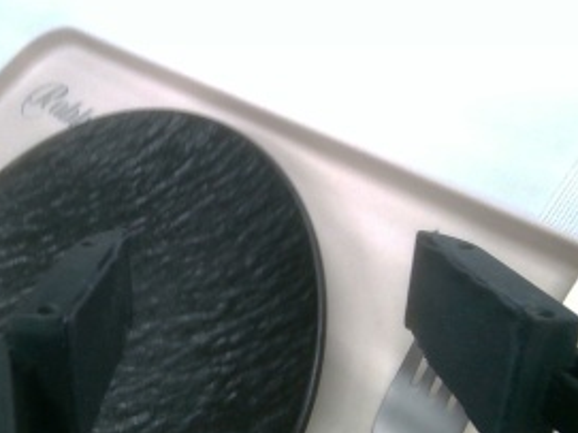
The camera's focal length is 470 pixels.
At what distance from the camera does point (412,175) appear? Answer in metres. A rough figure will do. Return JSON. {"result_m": 0.19}
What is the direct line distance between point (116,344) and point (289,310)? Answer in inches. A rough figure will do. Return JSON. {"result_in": 3}
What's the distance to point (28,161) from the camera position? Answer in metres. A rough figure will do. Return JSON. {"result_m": 0.23}
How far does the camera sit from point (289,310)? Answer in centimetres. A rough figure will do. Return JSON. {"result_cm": 17}
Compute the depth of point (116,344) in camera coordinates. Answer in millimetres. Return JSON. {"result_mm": 87}
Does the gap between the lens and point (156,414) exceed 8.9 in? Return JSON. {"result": false}
